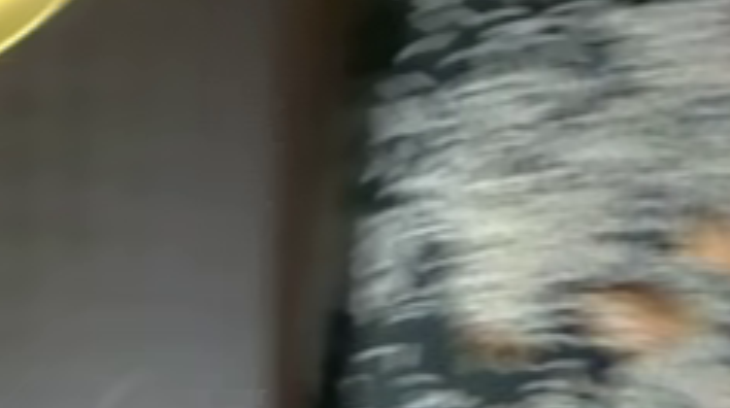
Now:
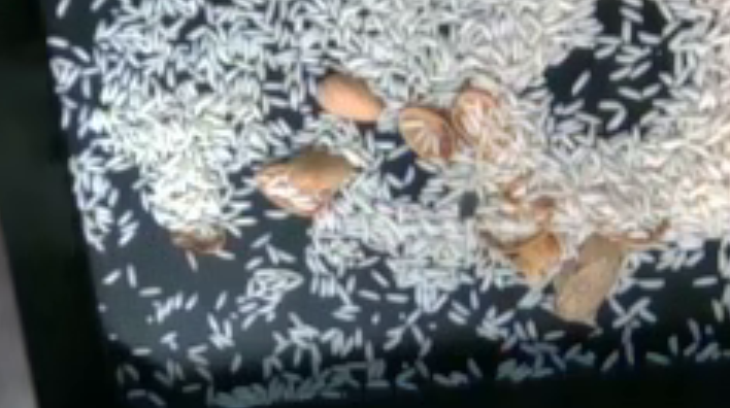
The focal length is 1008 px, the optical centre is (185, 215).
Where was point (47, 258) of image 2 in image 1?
[311, 311]
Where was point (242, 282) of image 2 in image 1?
[529, 400]
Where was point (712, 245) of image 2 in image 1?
out of view
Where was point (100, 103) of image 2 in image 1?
[448, 162]
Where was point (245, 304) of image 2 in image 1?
out of view
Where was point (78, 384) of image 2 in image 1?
out of view
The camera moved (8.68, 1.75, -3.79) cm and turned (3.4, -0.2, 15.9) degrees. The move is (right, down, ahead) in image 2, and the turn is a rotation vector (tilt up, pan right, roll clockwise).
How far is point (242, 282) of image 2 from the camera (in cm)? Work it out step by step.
Match in image 1: (529, 400)
Lens distortion: small
Without the rotation = (529, 400) rotated by (-3.4, 0.2, -15.9) degrees = (583, 358)
Disparity in x = 583 − 242 = 341 px
Pixels from centre = 583 − 185 = 398 px
Depth = (focal length × move right − pixels from centre × move ahead) / disparity = (1008 × 8.68 − 398 × (-3.79)) / 341 = (8749.44 − (-1508.42)) / 341 = 10257.86 / 341 = 30.1 cm
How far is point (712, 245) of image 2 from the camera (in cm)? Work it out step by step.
Match in image 1: out of view, so can't triangulate
Depth by eye ≈ 27.3 cm
